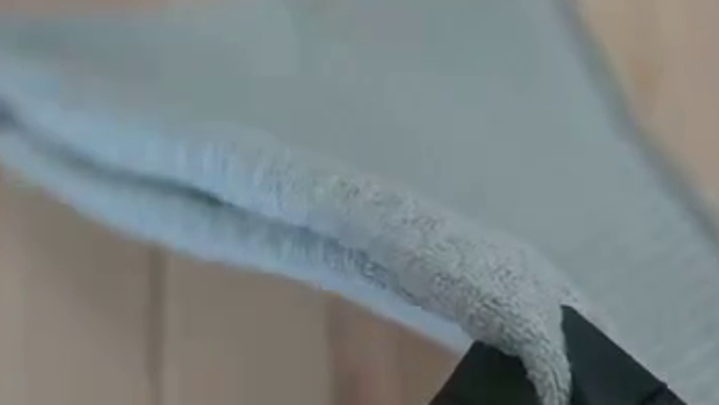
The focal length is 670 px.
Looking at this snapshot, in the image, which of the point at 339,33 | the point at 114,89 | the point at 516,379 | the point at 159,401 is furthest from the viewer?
the point at 339,33

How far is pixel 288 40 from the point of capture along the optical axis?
220 millimetres

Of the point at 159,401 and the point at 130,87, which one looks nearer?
the point at 159,401

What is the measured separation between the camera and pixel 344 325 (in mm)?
190

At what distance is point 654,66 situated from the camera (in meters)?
0.233

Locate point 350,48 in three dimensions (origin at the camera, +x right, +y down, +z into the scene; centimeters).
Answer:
(-0.2, -5.0, 22.2)

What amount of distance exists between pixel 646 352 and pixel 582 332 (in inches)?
4.68

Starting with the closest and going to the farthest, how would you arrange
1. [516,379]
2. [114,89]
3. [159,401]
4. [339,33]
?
[516,379] → [159,401] → [114,89] → [339,33]

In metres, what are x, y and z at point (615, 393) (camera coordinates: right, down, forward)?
(0.028, 0.021, 0.070)

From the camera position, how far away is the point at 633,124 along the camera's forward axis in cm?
22.3

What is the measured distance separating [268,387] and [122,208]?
0.062 m

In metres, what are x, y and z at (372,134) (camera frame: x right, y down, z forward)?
(0.005, -0.021, 0.212)

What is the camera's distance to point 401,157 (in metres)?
0.210

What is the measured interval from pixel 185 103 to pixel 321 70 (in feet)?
0.139

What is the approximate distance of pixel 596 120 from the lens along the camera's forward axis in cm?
22.1

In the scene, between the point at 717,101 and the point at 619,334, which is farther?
the point at 717,101

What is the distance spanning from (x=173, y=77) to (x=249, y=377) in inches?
3.66

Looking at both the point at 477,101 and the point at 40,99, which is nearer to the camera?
the point at 40,99

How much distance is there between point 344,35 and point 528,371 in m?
0.164

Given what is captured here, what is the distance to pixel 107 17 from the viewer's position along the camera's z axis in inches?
8.59

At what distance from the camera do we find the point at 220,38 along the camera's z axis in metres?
0.218

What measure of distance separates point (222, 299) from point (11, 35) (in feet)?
0.330

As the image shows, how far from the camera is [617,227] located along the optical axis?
20.7cm
